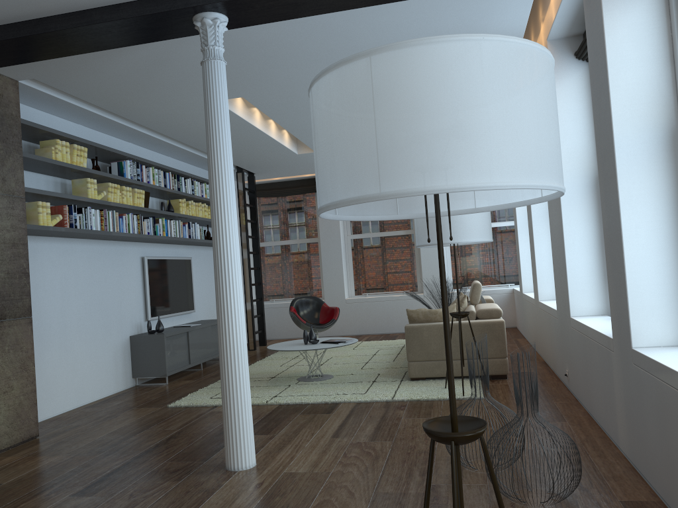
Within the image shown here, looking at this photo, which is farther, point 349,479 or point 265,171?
point 265,171

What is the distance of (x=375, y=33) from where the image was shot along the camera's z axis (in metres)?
4.51

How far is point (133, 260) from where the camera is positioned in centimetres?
723

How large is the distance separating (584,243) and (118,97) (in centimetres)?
441

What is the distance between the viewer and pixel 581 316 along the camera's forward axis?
4831 mm

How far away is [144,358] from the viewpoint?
6.98m

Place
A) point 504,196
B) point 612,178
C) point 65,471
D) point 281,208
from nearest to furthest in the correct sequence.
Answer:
point 504,196 < point 612,178 < point 65,471 < point 281,208

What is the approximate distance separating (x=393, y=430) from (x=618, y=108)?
8.57ft

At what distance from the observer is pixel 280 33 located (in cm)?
438

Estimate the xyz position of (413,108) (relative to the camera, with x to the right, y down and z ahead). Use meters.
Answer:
(0.17, -0.34, 1.38)

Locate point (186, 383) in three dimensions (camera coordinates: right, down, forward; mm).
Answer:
(-1799, 1533, 6920)

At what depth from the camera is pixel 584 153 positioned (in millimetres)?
4842

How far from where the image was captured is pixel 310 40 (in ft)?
14.9

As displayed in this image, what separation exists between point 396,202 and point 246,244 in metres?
7.81

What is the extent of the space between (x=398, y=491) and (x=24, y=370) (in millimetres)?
3327

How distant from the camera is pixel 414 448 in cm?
385

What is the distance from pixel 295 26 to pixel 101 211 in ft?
10.00

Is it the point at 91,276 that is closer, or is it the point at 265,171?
the point at 91,276

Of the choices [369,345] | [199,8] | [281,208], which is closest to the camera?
[199,8]

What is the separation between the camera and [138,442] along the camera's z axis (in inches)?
176

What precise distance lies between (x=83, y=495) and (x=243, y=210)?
6608mm

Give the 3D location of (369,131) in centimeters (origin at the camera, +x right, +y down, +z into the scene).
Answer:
(7, -30, 143)

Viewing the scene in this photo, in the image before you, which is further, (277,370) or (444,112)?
(277,370)
